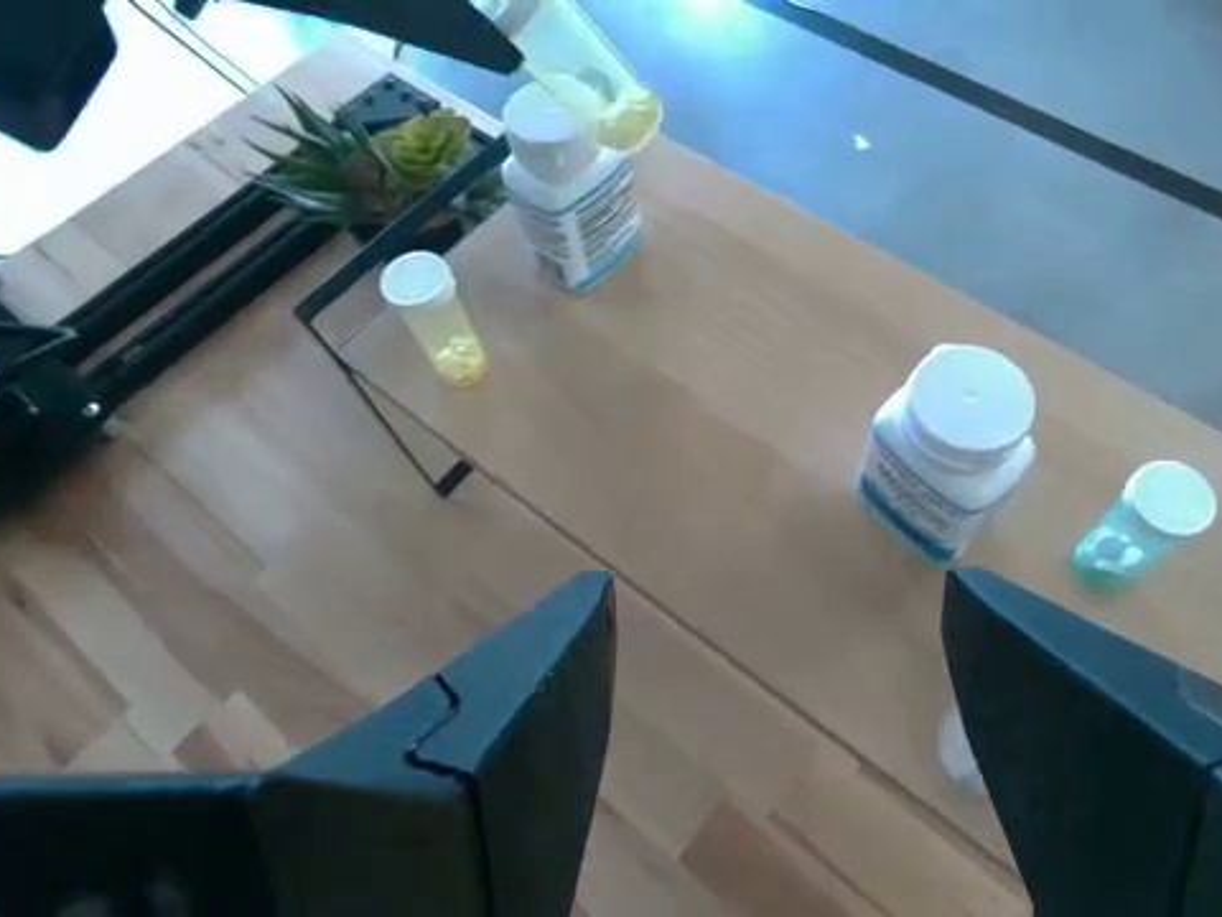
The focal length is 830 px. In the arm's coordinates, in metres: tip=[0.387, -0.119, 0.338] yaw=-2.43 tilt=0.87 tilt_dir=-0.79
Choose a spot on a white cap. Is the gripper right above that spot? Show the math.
White cap: at (553, 149)
Spot straight below the gripper: (795, 837)
Gap right in the image: about -0.083 m
Gap up in the image: about 0.225 m
Image right, in the arm's axes = (cos(yaw), sin(yaw)) = (cos(-2.43), sin(-2.43)) = (-0.757, -0.653)
Image up, in the arm's axes = (-sin(yaw), cos(yaw)) = (0.653, -0.757)
Move = gap right * image right + gap up * image up = -0.083 * (-0.757, -0.653) + 0.225 * (0.653, -0.757) = (0.210, -0.116) m
Target = tip + move = (0.387, -0.119) + (0.210, -0.116) = (0.597, -0.235) m
Length of the move = sqrt(0.210^2 + (-0.116)^2) = 0.240 m
Lined up (within 0.02 m)? 0.240 >= 0.02, so no
